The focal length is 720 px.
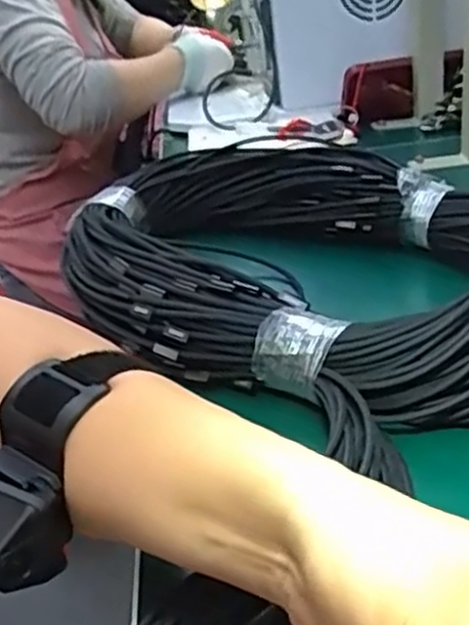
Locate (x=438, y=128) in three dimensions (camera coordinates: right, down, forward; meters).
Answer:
(0.245, -0.217, 0.873)

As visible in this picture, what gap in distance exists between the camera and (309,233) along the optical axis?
1.994ft

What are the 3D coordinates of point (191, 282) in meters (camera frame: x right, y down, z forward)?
(-0.025, -0.017, 0.450)

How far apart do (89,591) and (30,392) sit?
2.883 feet

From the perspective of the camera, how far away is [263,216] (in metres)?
0.625

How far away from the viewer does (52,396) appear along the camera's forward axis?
11.13 inches

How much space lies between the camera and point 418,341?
0.368 meters

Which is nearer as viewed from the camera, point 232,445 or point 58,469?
point 232,445

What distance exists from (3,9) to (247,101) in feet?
1.119

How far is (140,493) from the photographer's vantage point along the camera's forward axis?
256 mm

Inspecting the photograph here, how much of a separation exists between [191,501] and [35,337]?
0.119 metres

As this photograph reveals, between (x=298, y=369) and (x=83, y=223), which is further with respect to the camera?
(x=83, y=223)

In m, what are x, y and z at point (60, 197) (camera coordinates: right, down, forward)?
(-0.261, -0.168, 1.161)

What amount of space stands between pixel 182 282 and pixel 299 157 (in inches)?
8.63

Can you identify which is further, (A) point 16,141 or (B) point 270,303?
(A) point 16,141

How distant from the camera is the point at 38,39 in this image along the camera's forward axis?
3.235 feet

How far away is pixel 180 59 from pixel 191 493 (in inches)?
37.42

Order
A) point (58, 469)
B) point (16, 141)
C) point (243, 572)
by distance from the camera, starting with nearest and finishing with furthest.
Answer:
point (243, 572) → point (58, 469) → point (16, 141)

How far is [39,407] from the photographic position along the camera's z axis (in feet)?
0.922

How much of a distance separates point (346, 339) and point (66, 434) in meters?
0.165

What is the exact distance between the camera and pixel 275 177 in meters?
0.624

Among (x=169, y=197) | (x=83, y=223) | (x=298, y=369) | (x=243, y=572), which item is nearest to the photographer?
(x=243, y=572)

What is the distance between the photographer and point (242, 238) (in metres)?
0.626
